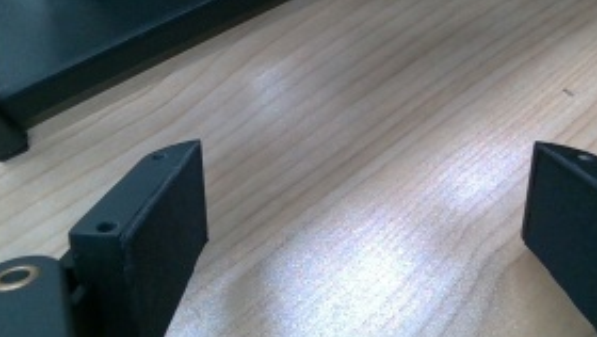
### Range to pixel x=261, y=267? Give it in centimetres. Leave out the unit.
17.0

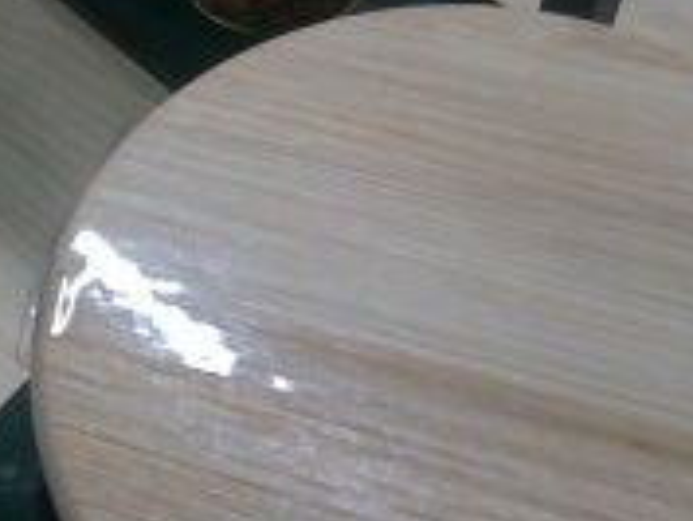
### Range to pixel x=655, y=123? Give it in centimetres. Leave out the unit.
8.6

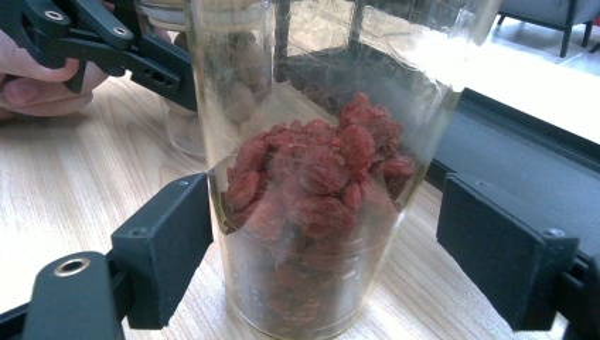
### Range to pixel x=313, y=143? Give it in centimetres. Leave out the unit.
8.1

